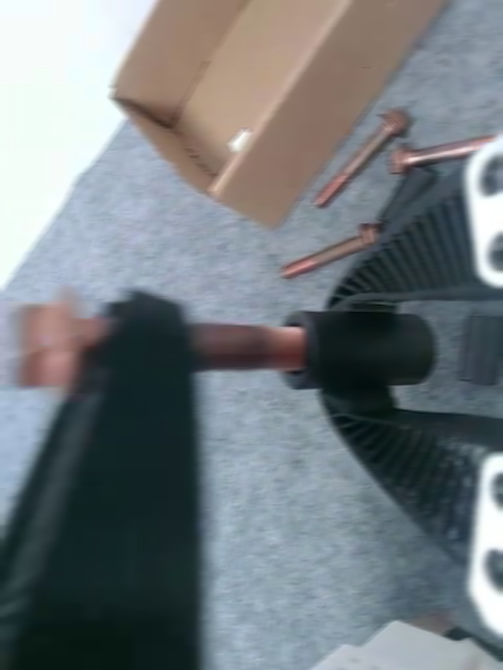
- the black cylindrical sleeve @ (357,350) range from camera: 12 centimeters.
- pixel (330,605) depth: 27 centimeters.
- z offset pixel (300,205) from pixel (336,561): 6 centimeters.
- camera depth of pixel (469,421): 9 centimeters.
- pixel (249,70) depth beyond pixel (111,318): 29 centimeters.
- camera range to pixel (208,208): 40 centimeters.
